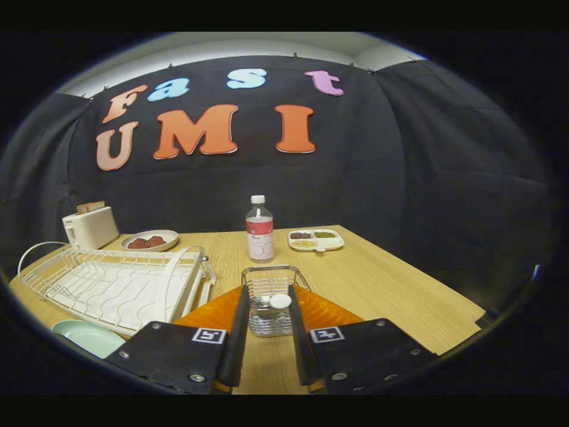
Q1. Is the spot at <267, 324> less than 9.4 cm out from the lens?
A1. No.

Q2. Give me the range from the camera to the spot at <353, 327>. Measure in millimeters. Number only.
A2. 72

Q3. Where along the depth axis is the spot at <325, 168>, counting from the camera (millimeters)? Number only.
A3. 730

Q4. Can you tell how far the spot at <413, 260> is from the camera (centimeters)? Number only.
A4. 73.8

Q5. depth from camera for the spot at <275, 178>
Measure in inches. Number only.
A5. 28.1

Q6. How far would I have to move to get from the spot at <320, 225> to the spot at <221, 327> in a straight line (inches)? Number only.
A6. 28.4

